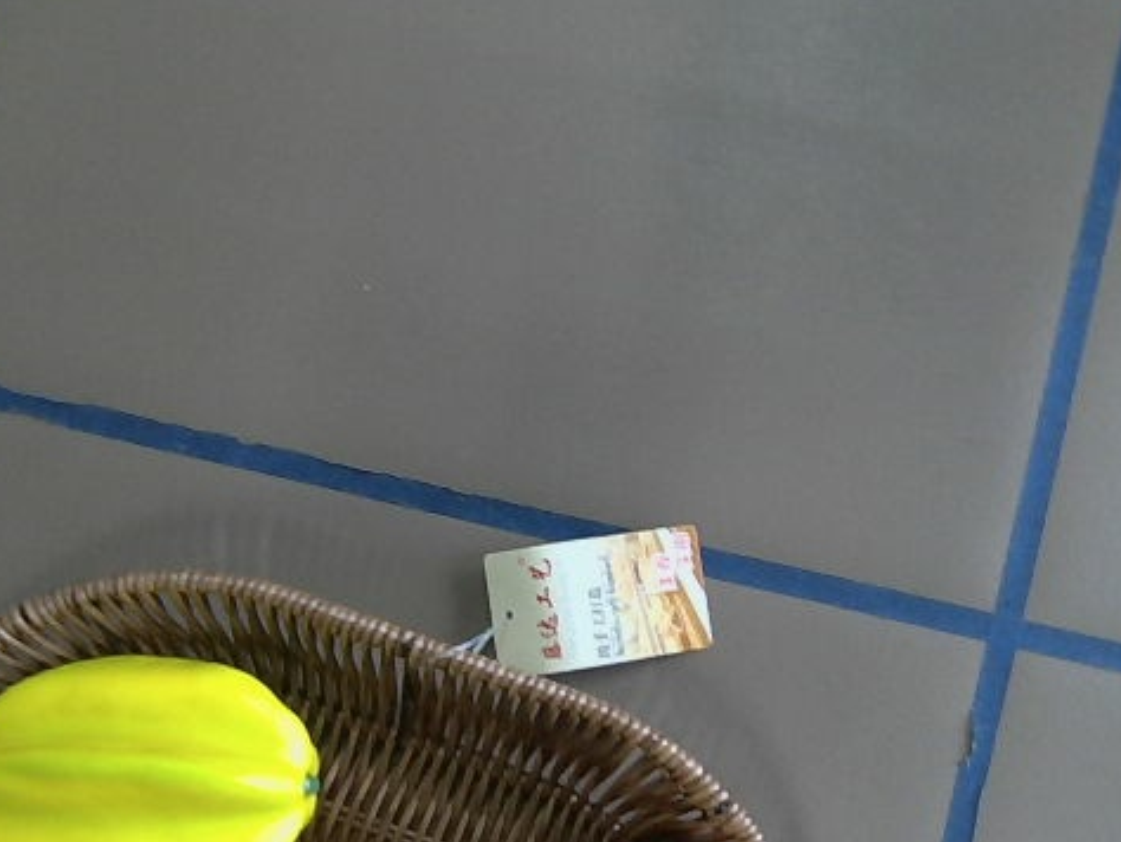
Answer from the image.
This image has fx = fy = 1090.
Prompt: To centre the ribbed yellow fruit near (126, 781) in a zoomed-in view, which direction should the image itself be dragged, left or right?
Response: right

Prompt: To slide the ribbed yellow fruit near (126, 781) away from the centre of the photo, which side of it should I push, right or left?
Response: right

